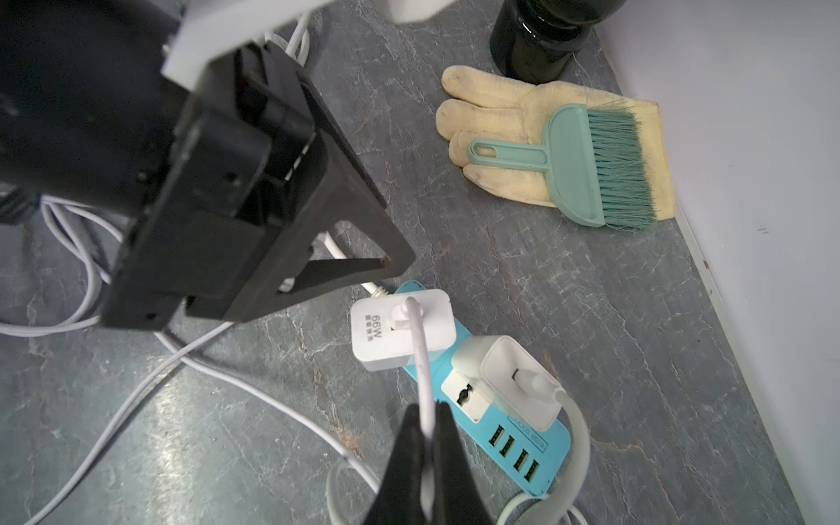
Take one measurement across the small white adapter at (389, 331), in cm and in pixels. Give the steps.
True size ≈ 4.7 cm
Edge pixels: (351, 336), (454, 323)
Size in pixels = √((454 − 351)² + (336 − 323)²) = 104 px
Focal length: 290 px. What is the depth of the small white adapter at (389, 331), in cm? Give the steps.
Distance from the camera = focal length × true size / size in pixels = 290 × 4.7 / 104 = 13.1 cm
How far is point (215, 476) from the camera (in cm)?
19.0
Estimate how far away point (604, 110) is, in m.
0.31
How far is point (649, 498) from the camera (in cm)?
22.9
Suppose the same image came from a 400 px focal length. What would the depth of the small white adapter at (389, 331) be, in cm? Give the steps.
Distance from the camera = focal length × true size / size in pixels = 400 × 4.7 / 104 = 18.1 cm
